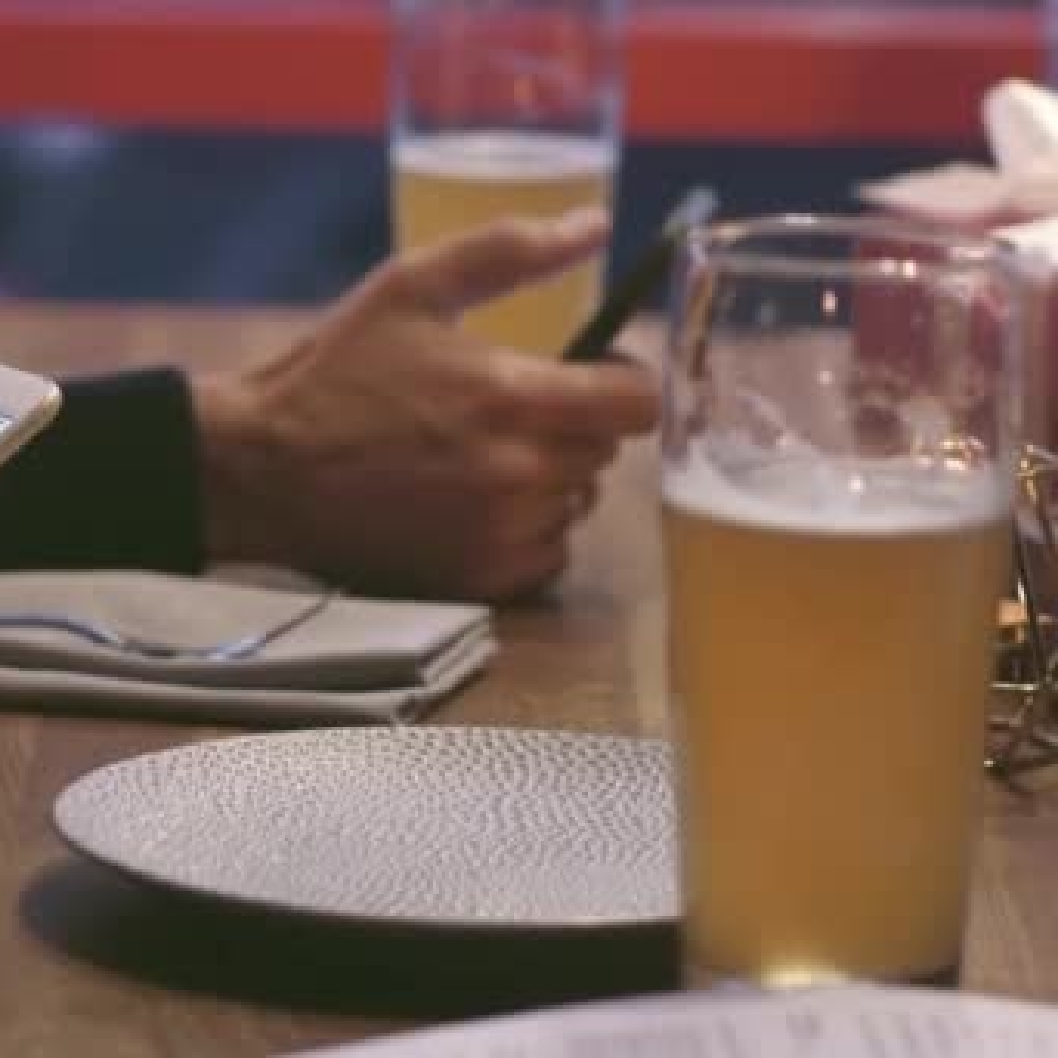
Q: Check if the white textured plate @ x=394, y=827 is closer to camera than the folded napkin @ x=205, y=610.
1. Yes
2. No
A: 1
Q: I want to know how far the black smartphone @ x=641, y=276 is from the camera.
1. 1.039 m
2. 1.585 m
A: 2
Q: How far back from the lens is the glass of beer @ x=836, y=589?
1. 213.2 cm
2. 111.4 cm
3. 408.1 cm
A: 2
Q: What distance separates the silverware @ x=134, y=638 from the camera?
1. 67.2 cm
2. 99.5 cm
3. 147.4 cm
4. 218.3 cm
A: 3
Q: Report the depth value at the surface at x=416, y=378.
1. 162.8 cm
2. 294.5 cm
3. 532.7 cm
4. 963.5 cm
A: 1
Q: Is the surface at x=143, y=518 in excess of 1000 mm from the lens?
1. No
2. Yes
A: 2
